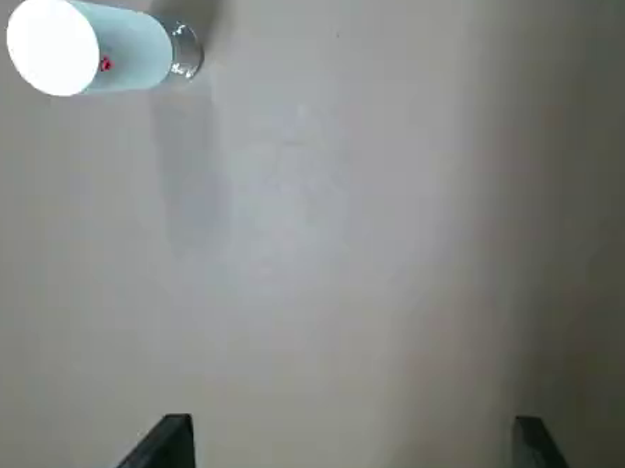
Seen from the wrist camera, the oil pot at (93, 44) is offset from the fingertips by 0.177m left.
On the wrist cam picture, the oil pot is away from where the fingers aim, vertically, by 0.153m up.
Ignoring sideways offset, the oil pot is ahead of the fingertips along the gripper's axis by 0.196m.
